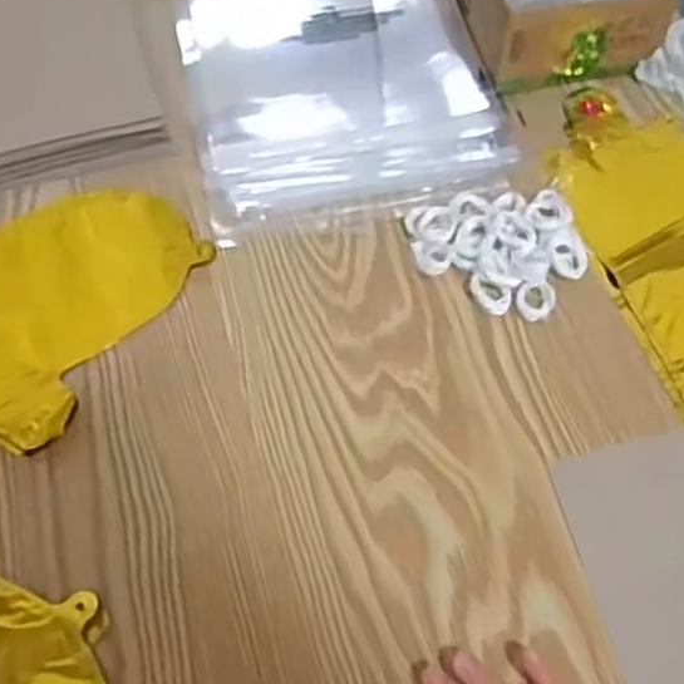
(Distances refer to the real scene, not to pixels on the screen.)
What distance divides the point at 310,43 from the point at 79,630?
0.433 meters

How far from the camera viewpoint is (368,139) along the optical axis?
23.90 inches

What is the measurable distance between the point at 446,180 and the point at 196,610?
0.318 m

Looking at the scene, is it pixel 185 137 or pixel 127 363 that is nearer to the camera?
pixel 127 363

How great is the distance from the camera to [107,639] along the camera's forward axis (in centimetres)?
43.3

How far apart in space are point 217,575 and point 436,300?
209 millimetres

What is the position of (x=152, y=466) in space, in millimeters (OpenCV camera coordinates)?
(-103, 69, 483)

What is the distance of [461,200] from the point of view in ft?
1.874

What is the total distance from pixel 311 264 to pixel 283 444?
12.5 cm

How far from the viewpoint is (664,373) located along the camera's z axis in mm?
508

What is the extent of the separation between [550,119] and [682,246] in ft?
0.453

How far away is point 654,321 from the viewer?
1.723 ft

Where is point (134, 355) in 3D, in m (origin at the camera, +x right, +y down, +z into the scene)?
(-0.121, 0.009, 0.520)

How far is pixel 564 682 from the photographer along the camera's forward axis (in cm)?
41.4

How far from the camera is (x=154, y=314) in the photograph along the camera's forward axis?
53.5 cm

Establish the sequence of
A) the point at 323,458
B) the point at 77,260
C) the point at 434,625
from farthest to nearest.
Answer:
the point at 77,260 → the point at 323,458 → the point at 434,625

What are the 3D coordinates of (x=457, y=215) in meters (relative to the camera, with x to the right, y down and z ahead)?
(0.075, -0.082, 0.561)

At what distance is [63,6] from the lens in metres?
0.663

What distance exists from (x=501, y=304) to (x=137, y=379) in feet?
0.725

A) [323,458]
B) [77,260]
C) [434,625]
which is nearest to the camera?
[434,625]

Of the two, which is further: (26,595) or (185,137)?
(185,137)

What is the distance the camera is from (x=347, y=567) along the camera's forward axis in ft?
1.480
